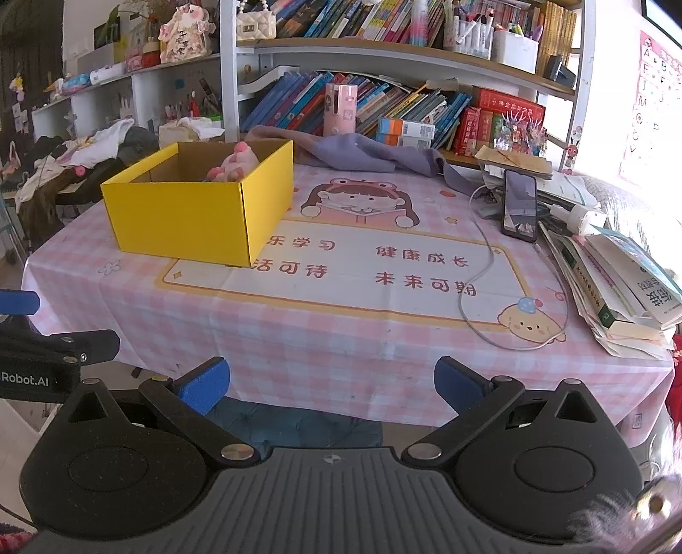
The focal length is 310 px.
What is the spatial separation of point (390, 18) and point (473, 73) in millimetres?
328

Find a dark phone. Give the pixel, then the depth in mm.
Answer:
(519, 204), 522 mm

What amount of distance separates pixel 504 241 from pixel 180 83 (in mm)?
1229

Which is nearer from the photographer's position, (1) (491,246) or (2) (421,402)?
(2) (421,402)

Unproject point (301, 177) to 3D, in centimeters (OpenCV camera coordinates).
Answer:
(-6.2, -23.4, 67.0)

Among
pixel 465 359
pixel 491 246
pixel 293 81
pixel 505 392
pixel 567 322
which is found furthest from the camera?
pixel 293 81

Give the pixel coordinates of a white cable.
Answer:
[460,299]

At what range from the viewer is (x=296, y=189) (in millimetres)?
608

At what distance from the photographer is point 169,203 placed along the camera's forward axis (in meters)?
0.354

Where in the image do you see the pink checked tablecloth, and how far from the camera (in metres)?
(298, 341), 0.339 metres

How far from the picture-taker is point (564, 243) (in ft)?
1.441

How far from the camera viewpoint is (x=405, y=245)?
1.515 feet

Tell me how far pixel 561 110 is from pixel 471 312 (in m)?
0.895

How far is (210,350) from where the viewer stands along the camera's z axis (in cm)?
38.6

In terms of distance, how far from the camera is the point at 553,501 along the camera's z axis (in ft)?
0.113

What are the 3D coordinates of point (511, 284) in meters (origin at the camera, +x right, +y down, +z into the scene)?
(0.259, 0.000, 0.401)

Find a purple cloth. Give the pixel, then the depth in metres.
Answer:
(362, 154), 0.693 metres

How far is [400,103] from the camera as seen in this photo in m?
0.731

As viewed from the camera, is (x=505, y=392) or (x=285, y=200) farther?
(x=285, y=200)

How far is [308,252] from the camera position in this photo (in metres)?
0.438

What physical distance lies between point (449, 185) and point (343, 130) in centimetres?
29.7
